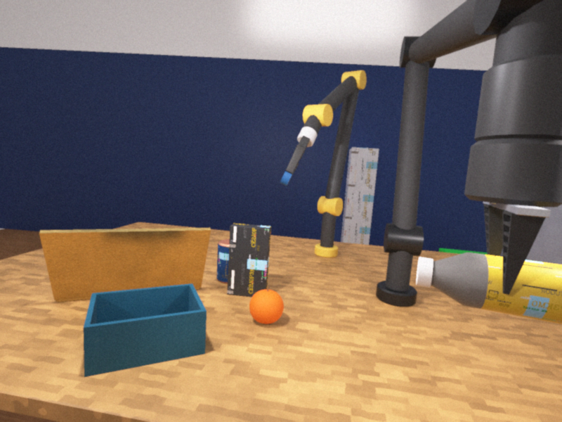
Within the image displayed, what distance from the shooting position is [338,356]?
1.885ft

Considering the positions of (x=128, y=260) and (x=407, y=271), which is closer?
(x=128, y=260)

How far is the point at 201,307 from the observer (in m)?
0.554

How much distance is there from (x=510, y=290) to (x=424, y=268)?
0.072 metres

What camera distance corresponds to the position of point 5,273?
2.791ft

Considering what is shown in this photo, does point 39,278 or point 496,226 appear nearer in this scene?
point 496,226

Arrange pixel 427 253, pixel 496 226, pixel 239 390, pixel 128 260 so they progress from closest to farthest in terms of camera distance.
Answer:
1. pixel 496 226
2. pixel 239 390
3. pixel 128 260
4. pixel 427 253

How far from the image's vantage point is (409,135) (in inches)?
32.28

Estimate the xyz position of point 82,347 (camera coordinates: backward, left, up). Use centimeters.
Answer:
(-54.8, 34.0, -23.4)

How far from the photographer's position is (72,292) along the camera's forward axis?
705mm

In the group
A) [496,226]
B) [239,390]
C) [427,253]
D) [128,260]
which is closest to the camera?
[496,226]

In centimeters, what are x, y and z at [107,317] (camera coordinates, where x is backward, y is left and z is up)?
(-59.3, 32.1, -19.7)

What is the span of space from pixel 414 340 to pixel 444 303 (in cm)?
25.6

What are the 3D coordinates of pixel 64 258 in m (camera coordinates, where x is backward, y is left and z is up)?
(-0.644, 0.435, -0.095)

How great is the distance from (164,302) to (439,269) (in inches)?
20.23

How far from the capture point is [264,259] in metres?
0.787

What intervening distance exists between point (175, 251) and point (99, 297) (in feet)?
0.597

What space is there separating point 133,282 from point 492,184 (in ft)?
2.384

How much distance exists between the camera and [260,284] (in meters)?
0.797

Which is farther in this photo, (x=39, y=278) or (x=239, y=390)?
(x=39, y=278)

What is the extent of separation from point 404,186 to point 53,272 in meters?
0.817

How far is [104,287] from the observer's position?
724mm

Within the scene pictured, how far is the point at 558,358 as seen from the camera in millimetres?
617
